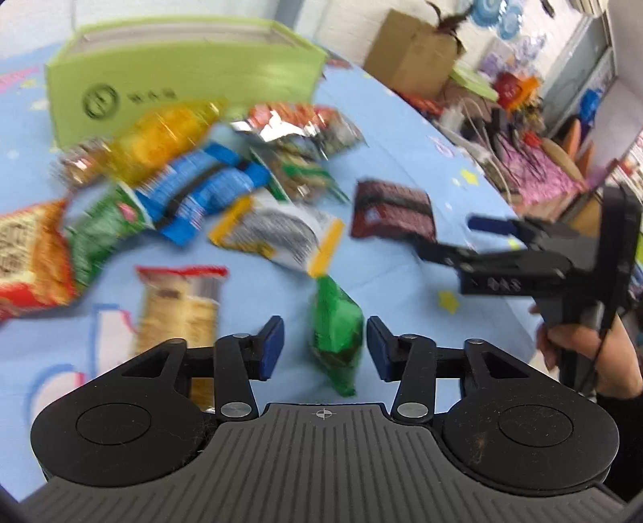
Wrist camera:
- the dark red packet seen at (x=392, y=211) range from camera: 9.7in
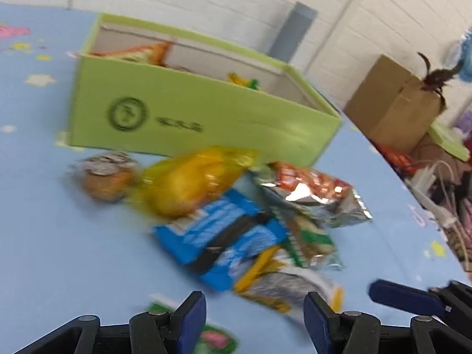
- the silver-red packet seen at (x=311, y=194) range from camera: 11.4in
